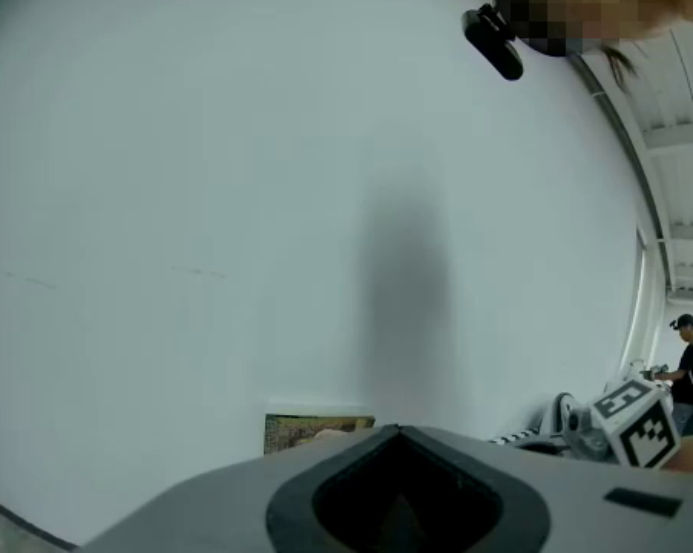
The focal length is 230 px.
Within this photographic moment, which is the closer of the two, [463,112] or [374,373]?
[374,373]

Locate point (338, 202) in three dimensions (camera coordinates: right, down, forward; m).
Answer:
(-0.018, -0.139, 0.442)

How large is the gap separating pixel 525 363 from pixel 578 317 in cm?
42.7

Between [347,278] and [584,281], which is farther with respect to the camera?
[584,281]

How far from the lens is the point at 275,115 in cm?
41.4

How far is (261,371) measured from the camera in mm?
406

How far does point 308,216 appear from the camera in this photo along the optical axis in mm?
429

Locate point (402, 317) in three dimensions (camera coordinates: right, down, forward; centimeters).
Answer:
(11.6, 8.6, 46.9)

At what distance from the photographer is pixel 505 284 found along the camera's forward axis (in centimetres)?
54.0

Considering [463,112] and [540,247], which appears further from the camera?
[540,247]

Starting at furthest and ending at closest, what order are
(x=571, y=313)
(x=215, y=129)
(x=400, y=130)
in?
1. (x=571, y=313)
2. (x=400, y=130)
3. (x=215, y=129)

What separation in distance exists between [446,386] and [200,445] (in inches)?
22.58

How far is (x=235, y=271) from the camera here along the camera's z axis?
40.0 cm

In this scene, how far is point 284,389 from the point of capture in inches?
16.30

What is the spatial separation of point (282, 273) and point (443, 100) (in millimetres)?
577

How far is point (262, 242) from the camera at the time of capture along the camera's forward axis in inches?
16.19

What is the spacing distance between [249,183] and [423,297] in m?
0.409

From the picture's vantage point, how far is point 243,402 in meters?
0.396

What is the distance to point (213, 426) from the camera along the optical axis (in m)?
0.380

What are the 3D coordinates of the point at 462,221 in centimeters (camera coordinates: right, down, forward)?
(27.0, -14.0, 50.6)

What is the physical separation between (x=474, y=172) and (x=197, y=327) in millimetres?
695

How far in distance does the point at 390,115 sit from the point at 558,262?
2.394 ft

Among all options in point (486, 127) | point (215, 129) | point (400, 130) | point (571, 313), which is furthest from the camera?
point (571, 313)
